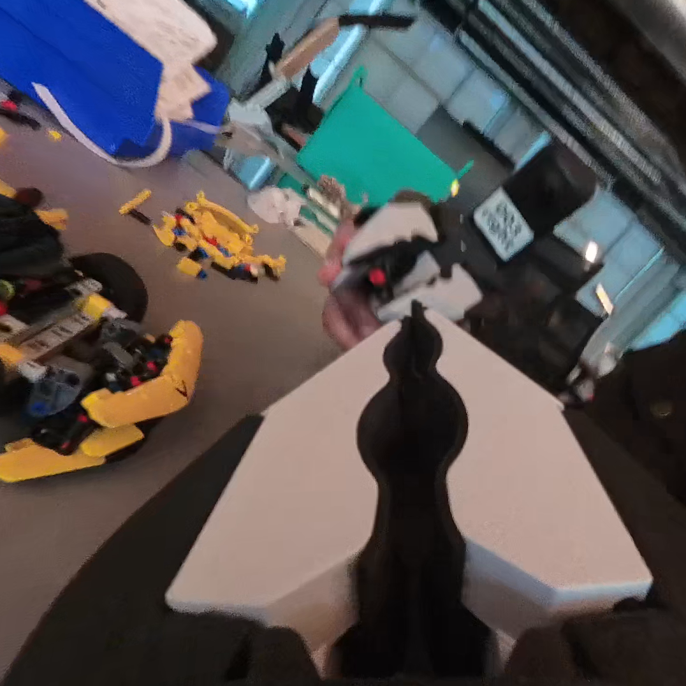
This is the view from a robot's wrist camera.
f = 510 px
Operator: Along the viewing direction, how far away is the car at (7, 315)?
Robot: 21.0 centimeters
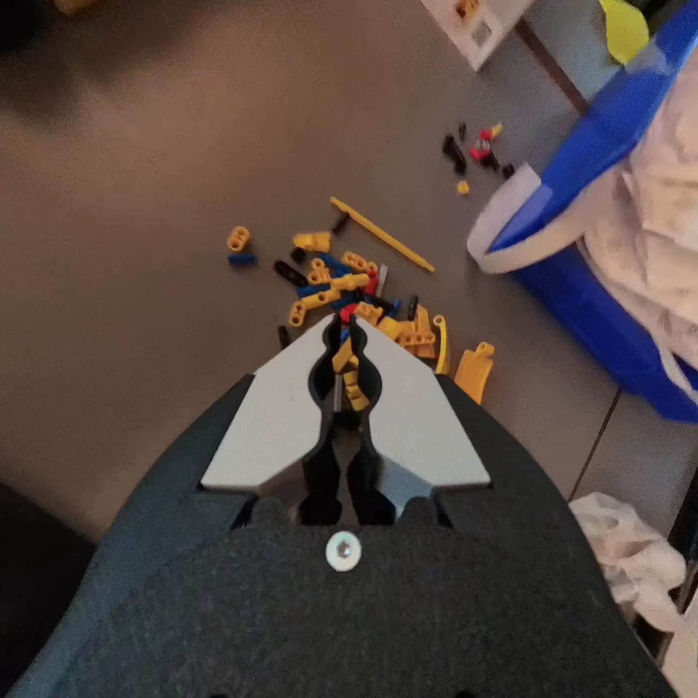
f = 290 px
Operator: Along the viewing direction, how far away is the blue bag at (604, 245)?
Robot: 19.8 centimeters
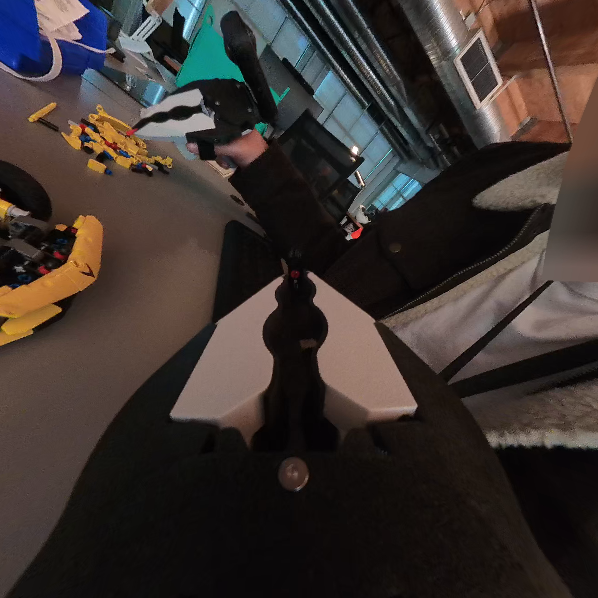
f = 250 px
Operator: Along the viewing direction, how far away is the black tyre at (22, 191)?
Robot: 15.5 centimeters
